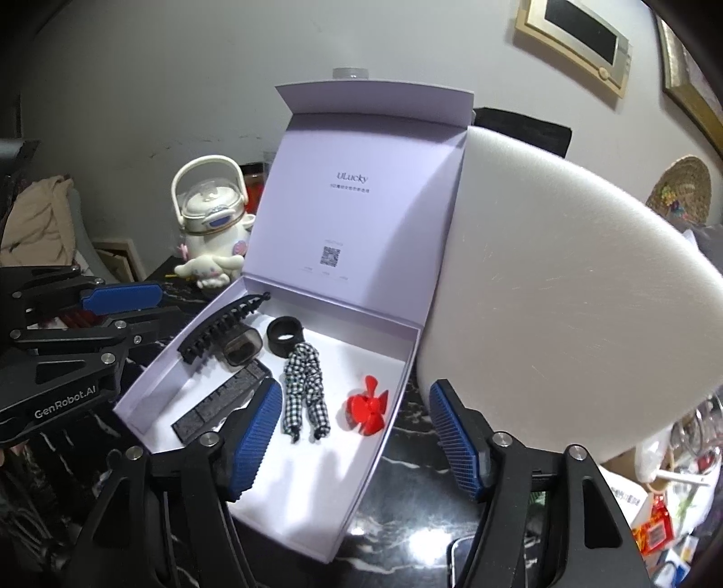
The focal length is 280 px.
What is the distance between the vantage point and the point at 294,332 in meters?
0.309

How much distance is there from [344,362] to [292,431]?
0.326 ft

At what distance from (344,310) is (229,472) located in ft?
0.764

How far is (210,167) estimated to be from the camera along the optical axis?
50.2cm

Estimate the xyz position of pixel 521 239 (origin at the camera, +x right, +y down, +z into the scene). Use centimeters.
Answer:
(9.5, -4.0, 13.6)

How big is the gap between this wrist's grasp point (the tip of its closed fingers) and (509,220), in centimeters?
12.8

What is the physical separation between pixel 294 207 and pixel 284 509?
0.995ft

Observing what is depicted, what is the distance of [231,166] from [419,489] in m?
0.411

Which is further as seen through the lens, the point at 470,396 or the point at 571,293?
the point at 470,396

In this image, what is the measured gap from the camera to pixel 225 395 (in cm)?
23.7

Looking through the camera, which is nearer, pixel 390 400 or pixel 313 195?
pixel 390 400

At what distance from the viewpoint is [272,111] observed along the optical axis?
411 mm

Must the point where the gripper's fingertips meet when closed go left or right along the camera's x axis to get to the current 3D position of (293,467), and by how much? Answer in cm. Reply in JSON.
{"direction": "left", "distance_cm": 5.6}

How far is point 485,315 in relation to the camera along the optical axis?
184mm

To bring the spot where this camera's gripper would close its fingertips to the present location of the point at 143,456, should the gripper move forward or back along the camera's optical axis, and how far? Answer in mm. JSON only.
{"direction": "back", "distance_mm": 70}

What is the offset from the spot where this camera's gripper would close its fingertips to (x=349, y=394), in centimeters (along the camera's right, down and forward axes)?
(-0.8, 5.0, 14.2)

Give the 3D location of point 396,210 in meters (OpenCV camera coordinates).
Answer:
(0.040, -0.099, 0.265)

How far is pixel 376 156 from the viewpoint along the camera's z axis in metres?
0.267

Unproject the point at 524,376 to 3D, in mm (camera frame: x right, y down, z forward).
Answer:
(114, 46, 160)

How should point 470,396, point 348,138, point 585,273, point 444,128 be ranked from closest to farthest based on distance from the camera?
1. point 585,273
2. point 470,396
3. point 444,128
4. point 348,138

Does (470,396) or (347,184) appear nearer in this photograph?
(470,396)

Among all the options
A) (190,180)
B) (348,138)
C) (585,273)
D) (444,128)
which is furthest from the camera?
(190,180)

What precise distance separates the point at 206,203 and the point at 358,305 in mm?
211

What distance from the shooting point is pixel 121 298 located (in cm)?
12.9

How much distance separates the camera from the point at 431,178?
25.3 cm

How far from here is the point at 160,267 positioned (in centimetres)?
43.5

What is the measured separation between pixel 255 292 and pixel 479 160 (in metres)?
0.283
